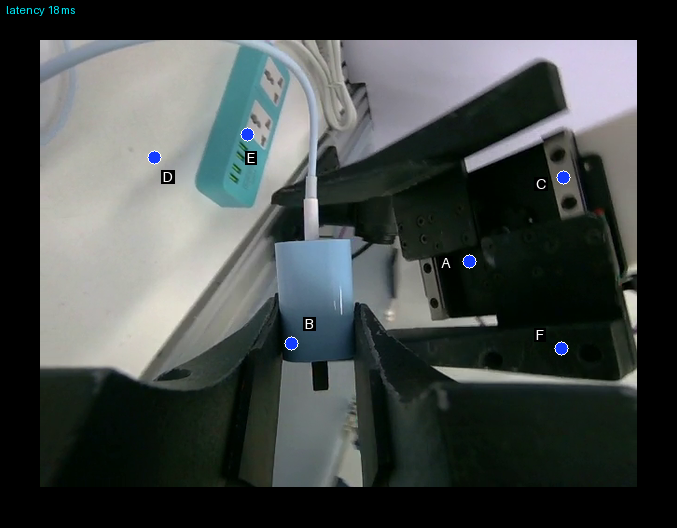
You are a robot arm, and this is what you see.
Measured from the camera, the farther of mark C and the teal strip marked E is the teal strip marked E.
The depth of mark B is 0.097 meters.
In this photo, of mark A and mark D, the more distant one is mark D.
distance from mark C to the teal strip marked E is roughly 0.265 meters
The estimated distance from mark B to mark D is 0.244 meters.
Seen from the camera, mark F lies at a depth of 0.133 meters.
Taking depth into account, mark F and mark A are 0.070 meters apart.
